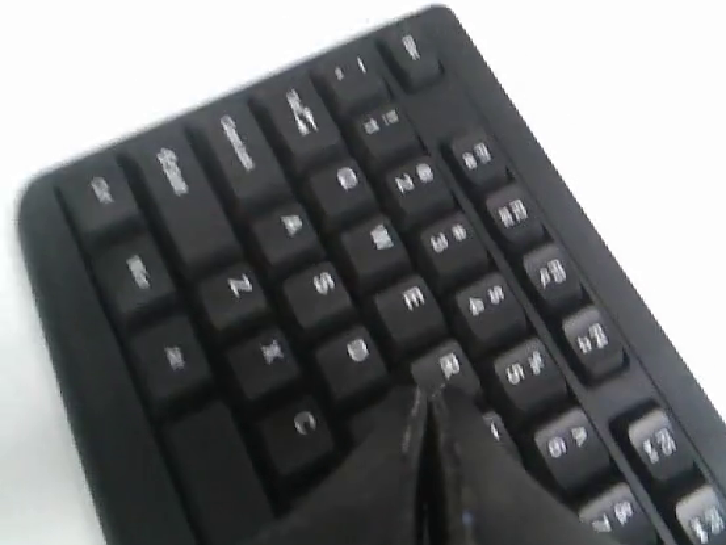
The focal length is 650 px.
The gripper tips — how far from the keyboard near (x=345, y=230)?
75 millimetres
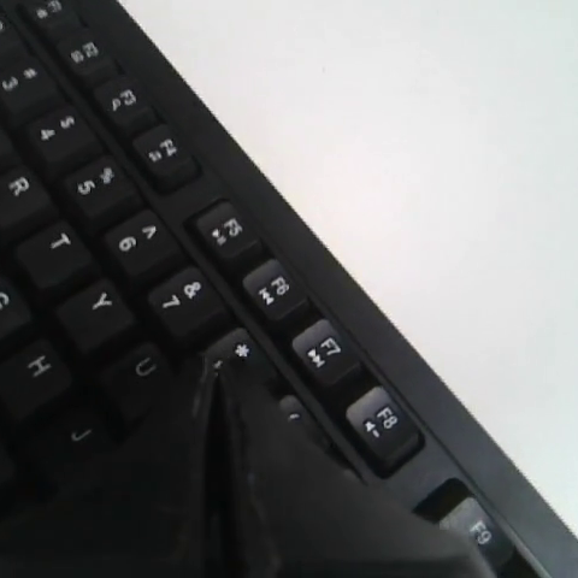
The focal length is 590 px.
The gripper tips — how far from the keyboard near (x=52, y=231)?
63 millimetres
